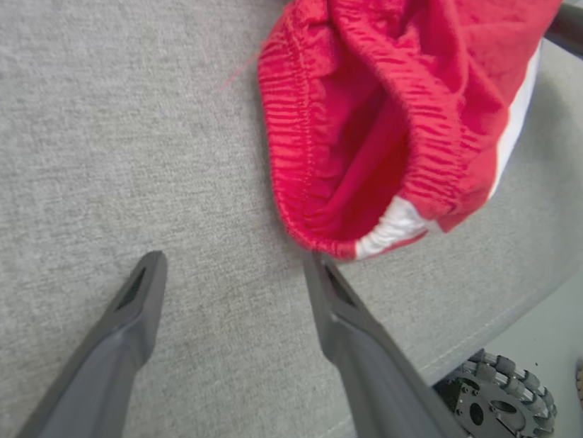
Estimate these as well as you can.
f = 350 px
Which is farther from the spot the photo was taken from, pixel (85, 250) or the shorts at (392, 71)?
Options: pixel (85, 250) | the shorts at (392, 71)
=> the shorts at (392, 71)
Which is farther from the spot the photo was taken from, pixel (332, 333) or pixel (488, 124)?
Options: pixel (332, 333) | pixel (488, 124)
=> pixel (488, 124)
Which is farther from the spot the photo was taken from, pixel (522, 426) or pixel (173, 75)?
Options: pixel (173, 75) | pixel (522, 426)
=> pixel (522, 426)
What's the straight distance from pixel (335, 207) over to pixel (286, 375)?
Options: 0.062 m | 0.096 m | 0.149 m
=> 0.062 m
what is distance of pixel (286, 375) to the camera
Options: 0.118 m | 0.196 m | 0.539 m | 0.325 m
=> 0.118 m
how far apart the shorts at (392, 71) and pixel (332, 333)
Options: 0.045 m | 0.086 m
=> 0.086 m
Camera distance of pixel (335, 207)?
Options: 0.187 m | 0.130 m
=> 0.130 m
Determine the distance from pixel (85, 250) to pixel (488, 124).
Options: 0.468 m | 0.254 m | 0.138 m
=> 0.138 m
